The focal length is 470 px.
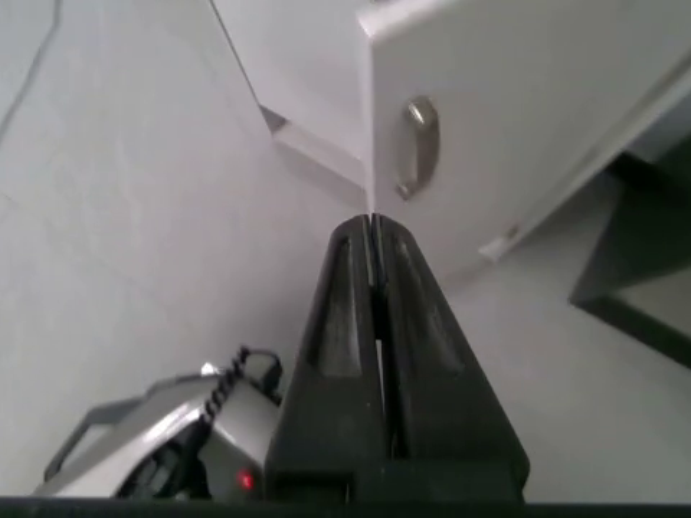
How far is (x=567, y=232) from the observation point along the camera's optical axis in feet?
3.352

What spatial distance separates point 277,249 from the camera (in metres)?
1.093

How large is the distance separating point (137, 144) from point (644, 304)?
3.764ft

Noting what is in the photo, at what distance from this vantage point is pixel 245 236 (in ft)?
3.631

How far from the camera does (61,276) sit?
3.756ft

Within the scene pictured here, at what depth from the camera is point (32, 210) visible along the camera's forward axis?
1.181 metres

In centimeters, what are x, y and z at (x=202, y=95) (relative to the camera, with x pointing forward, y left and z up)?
(117.4, 35.9, 41.0)

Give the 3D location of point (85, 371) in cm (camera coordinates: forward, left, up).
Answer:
(109.4, 60.8, -26.4)

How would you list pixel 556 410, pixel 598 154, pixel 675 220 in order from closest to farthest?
pixel 598 154 < pixel 675 220 < pixel 556 410

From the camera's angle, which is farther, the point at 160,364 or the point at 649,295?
the point at 160,364

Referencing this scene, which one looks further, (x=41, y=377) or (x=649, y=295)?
(x=41, y=377)

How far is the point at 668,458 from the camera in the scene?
3.035ft

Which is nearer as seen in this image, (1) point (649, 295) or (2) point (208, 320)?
(1) point (649, 295)

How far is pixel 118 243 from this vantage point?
1.141m

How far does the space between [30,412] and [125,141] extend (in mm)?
688

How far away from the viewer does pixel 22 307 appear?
3.744 feet

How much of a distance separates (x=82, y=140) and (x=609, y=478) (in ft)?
4.665

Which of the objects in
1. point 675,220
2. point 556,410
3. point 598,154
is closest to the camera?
point 598,154

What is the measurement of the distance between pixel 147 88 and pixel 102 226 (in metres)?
0.370

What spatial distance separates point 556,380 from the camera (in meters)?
0.972

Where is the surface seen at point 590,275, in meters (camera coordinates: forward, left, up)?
(0.929, -0.479, -0.032)

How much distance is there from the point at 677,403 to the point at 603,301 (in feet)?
0.923

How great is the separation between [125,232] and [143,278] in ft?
0.411
